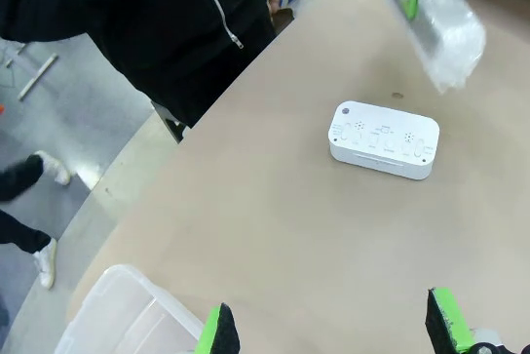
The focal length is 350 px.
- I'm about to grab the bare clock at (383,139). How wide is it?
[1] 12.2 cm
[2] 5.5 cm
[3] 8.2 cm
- [3]
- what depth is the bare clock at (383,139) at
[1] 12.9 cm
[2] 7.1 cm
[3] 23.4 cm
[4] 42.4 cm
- [4]
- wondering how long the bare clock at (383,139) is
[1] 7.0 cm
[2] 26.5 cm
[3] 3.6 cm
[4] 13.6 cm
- [4]
